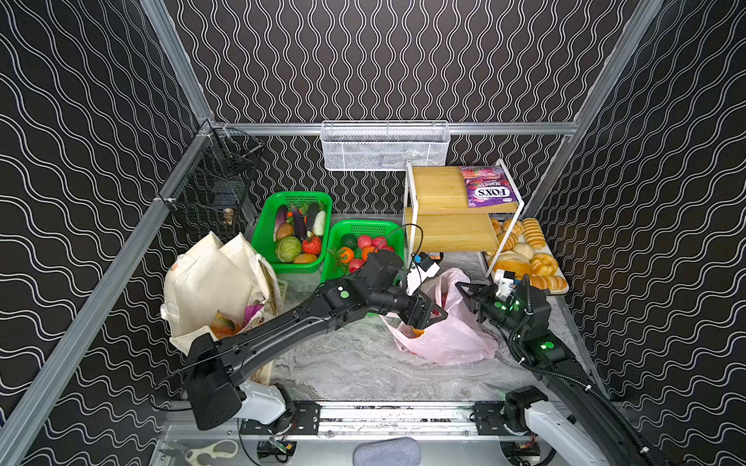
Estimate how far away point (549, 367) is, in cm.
54.0
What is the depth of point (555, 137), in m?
0.993
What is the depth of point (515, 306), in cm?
60.0
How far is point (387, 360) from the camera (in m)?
0.860
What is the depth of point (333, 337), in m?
0.904
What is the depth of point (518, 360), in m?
0.582
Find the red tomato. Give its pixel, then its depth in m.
(312, 245), 1.048 m
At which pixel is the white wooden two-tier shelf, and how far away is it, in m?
(448, 209), 0.787 m
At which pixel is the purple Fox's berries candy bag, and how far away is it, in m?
(486, 185), 0.802 m
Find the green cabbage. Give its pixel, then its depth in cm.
(287, 247), 100.8 cm
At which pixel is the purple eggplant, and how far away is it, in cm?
(299, 225), 113.7 cm
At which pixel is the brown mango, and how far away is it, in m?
(300, 258), 1.009 m
